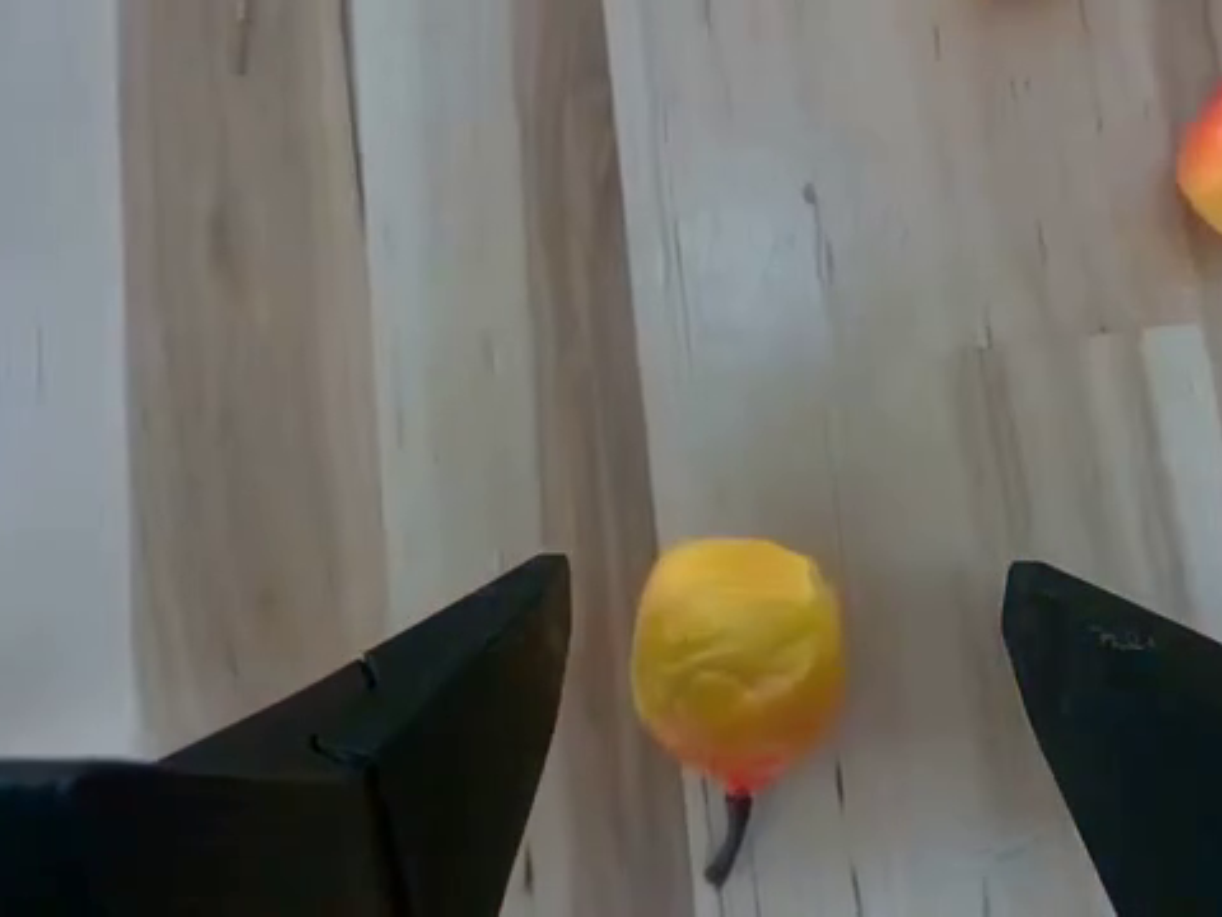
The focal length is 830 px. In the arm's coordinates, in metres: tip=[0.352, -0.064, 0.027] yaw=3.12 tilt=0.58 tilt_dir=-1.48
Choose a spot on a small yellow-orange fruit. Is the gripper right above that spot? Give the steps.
Small yellow-orange fruit: at (739, 655)
Going straight down, the gripper lands at: (790, 609)
Offset right in the image ~ -0.006 m
Offset up in the image ~ -0.006 m
Image right, in the arm's axes = (cos(yaw), sin(yaw)) = (cos(3.12), sin(3.12)) = (-1.000, 0.022)
Image up, in the arm's axes = (-sin(yaw), cos(yaw)) = (-0.022, -1.000)
Move = offset right * image right + offset up * image up = -0.006 * (-1.000, 0.022) + (-0.006) * (-0.022, -1.000) = (0.006, 0.006) m
Goal = tip + move = (0.352, -0.064) + (0.006, 0.006) = (0.358, -0.058) m
Distance to move = sqrt(0.006**2 + 0.006**2) = 0.008 m
Lined up (within 0.02 m)? 0.008 < 0.02, so yes
